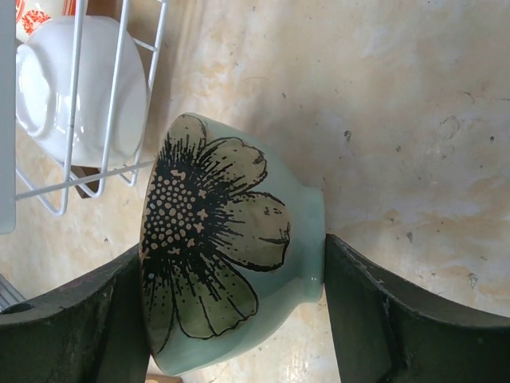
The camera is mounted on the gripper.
The dish rack at <3, 147> — how far ahead of the fingertips along the approach axis?
=> 4.5 centimeters
which way to nudge the arm for the dish rack at <3, 147>, left or right
=> left
